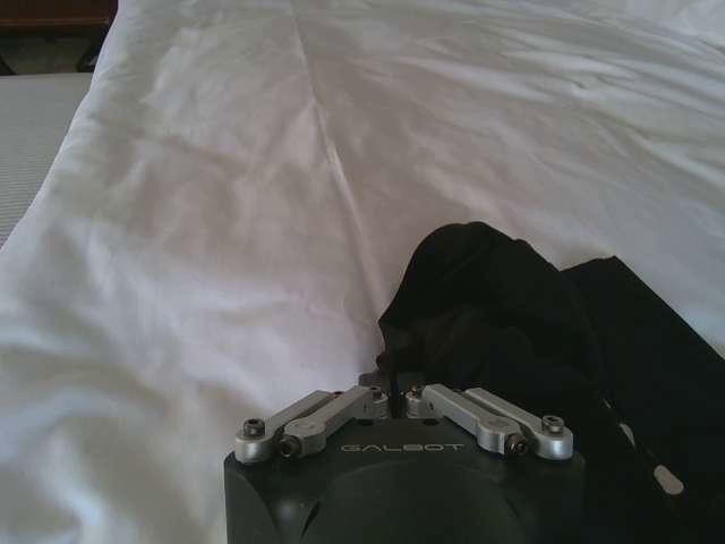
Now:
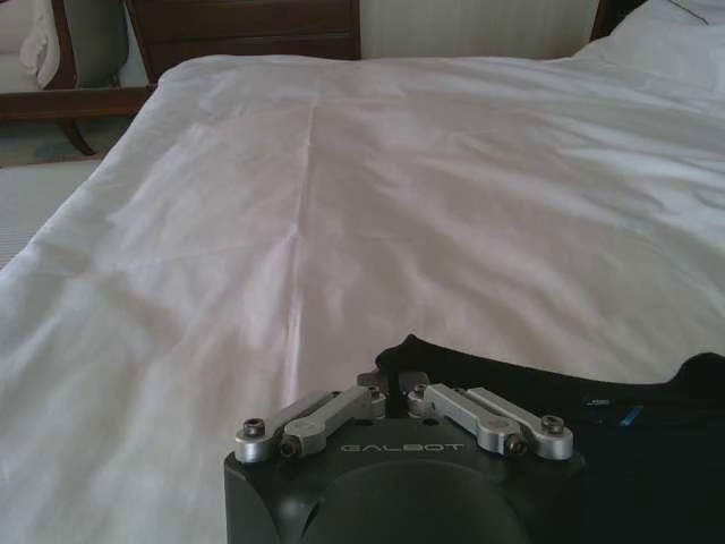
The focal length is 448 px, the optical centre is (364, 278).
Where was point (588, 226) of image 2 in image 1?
[529, 101]
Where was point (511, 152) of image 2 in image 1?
[468, 53]
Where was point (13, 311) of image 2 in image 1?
[103, 159]
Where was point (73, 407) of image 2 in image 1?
[193, 205]
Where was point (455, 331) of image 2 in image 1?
[445, 159]
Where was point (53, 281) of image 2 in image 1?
[123, 142]
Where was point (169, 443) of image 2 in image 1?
[275, 215]
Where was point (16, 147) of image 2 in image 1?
out of view
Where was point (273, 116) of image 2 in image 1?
[258, 22]
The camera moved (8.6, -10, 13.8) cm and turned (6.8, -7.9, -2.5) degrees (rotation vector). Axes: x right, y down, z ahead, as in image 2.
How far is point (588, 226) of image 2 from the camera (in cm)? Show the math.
In image 1: (529, 101)
Lens distortion: small
With the camera's turn undone = (529, 101) rotated by (-6.8, 7.9, 2.5) degrees = (602, 160)
Disparity in y = 160 - 226 = -66 px
Pixels from centre = 160 - 278 = -118 px
Depth = (focal length · move down - pixels from centre · move ahead) / disparity = (448 · (-10) - (-118) · 13.8) / (-66) = (-4480 - (-1628.4)) / (-66) = -2851.6 / (-66) = 43.2 cm
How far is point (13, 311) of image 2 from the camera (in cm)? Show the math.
In image 1: (103, 159)
Lens distortion: small
With the camera's turn undone = (103, 159) rotated by (-6.8, 7.9, 2.5) degrees = (189, 211)
Disparity in x = 189 - 13 = 176 px
Pixels from centre = 189 - 364 = -175 px
Depth = (focal length · move right - pixels from centre · move ahead) / disparity = (448 · 8.6 - (-175) · 13.8) / 176 = (3852.8 - (-2415)) / 176 = 6267.8 / 176 = 35.6 cm
